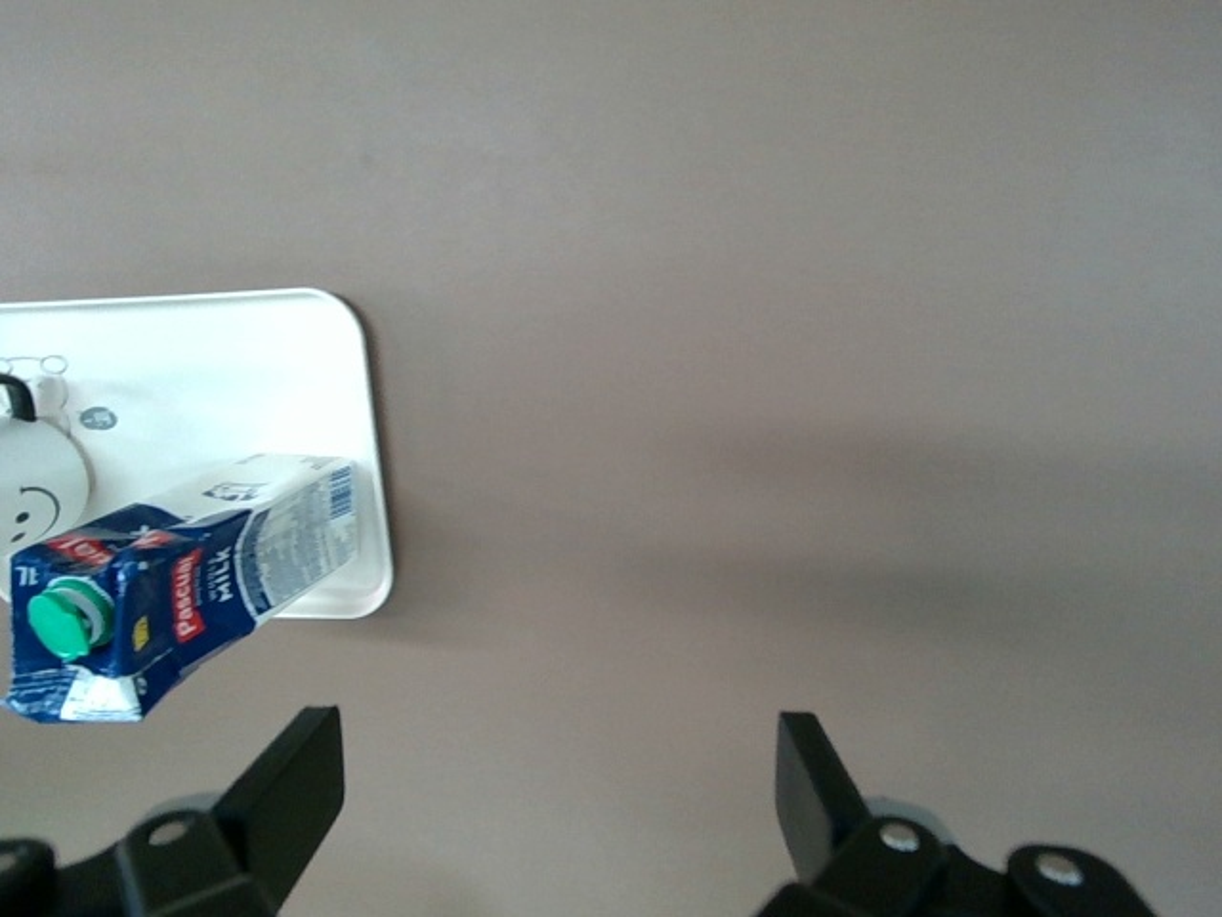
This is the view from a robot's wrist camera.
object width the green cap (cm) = 3.1
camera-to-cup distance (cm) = 47.5
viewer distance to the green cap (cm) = 29.8
